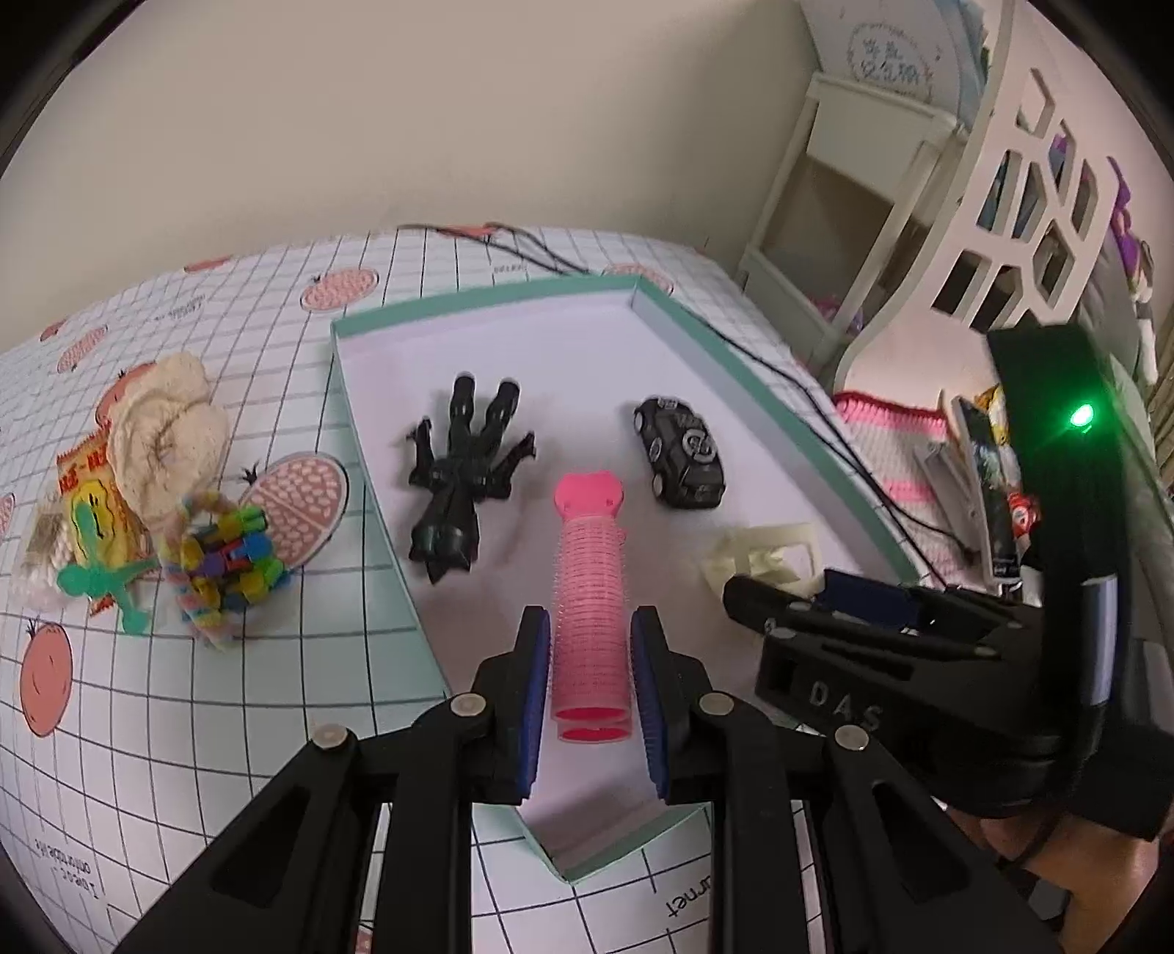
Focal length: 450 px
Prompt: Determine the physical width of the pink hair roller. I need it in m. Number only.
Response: 0.023

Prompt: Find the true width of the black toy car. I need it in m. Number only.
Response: 0.035

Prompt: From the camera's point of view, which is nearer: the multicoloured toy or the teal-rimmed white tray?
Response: multicoloured toy

